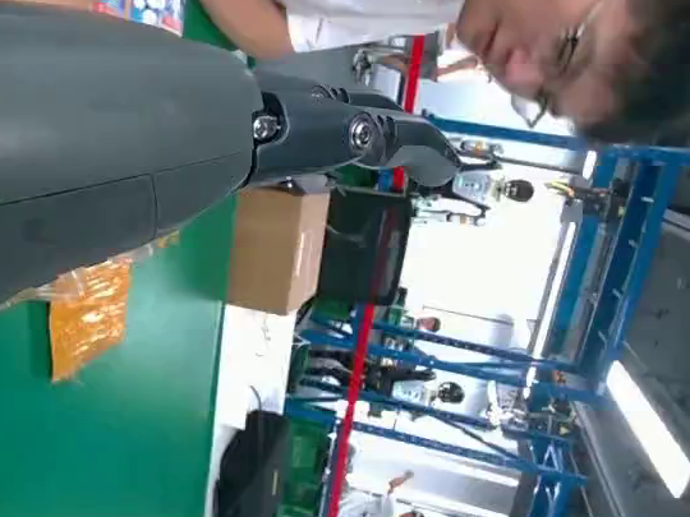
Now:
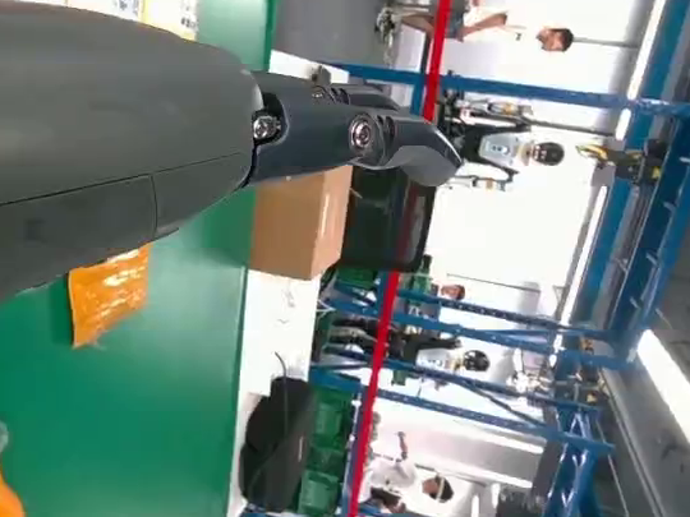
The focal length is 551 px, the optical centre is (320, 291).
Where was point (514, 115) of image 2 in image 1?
[485, 153]
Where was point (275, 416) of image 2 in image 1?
[250, 449]
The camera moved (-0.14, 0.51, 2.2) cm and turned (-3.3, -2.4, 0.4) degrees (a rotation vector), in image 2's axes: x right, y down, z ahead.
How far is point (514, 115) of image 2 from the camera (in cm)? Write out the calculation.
Same point in image 1: (485, 153)
Lens distortion: small
Without the rotation = (485, 153) rotated by (3.3, 2.4, -0.4) degrees = (512, 115)
Disparity in x = 512 - 514 = -2 px, too small to triangulate
Depth by eye ~ 335.2 cm
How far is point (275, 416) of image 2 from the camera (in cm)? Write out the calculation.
Same point in image 1: (250, 449)
Lens distortion: small
Without the rotation = (250, 449) rotated by (3.3, 2.4, -0.4) degrees = (275, 415)
Disparity in y = 415 - 416 = -1 px, too small to triangulate
Depth by eye ~ 103.5 cm
